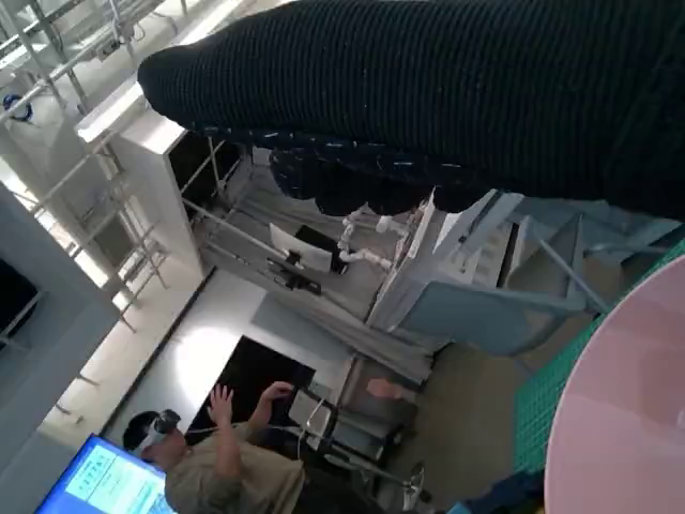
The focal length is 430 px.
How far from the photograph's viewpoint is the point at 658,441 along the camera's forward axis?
0.872ft

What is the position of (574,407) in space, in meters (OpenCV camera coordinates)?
(0.148, 0.097, 0.272)

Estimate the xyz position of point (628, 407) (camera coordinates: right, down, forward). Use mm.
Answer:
(180, 95, 268)

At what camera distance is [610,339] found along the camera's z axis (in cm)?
27.0

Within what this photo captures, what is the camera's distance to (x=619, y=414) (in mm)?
268

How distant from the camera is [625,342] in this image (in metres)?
0.266

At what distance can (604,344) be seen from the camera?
0.272 metres

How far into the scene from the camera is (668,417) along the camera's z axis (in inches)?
10.48

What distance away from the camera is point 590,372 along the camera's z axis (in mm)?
275

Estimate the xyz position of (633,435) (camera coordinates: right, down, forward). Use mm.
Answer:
(181, 111, 266)

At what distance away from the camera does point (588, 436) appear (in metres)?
0.265

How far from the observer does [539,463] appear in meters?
0.438
